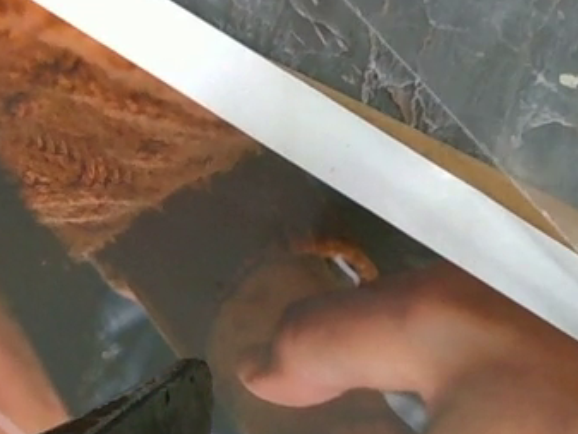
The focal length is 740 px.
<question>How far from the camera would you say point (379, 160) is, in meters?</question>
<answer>0.151 meters</answer>
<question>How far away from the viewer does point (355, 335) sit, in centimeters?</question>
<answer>16.7 centimeters</answer>
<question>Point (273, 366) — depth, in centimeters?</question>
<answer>18.1 centimeters</answer>
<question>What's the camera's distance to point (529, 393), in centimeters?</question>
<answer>15.3 centimeters</answer>
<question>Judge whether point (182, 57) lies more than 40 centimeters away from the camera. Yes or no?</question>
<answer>No</answer>
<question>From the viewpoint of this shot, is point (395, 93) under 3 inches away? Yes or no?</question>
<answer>No</answer>
